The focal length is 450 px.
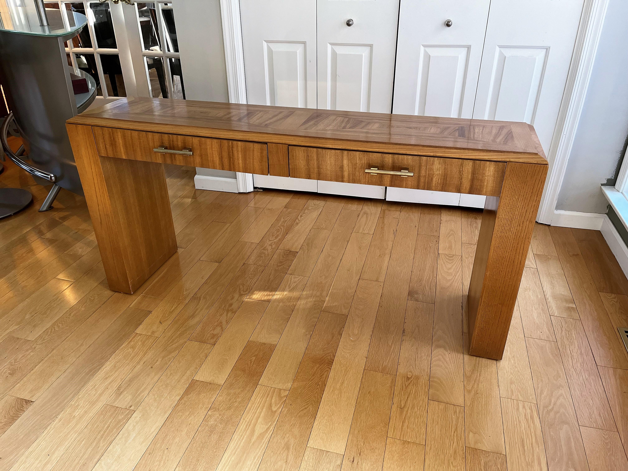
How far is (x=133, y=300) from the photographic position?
1.91 metres

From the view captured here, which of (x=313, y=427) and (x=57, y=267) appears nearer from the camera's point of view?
(x=313, y=427)

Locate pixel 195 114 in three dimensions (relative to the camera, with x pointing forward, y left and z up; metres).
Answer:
(1.74, 0.46, 0.47)

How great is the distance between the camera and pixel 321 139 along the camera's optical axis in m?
1.44

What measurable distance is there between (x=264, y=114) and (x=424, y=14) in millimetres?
1167

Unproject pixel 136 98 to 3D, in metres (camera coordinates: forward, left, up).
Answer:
(1.95, 0.77, 0.59)

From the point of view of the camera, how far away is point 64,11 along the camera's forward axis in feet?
9.16

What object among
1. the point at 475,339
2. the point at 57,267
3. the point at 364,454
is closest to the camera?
the point at 364,454

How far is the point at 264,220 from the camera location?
259 cm

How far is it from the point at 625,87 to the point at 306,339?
195 cm

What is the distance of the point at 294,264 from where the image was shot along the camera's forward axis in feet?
7.10

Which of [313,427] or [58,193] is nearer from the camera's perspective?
[313,427]

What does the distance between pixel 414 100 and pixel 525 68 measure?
0.57m

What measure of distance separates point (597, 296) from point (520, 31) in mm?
1325

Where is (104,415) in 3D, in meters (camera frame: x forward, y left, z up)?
(1.39, 0.65, -0.56)

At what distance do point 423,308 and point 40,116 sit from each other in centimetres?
220

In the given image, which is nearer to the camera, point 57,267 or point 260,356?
point 260,356

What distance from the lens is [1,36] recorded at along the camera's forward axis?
7.22 feet

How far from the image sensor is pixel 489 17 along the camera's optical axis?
7.35 feet

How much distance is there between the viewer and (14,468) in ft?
4.05

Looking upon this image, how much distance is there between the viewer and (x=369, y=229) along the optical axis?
2484 mm

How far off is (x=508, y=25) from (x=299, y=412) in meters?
2.06

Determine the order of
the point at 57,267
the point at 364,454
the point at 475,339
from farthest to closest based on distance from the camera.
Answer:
the point at 57,267 > the point at 475,339 > the point at 364,454
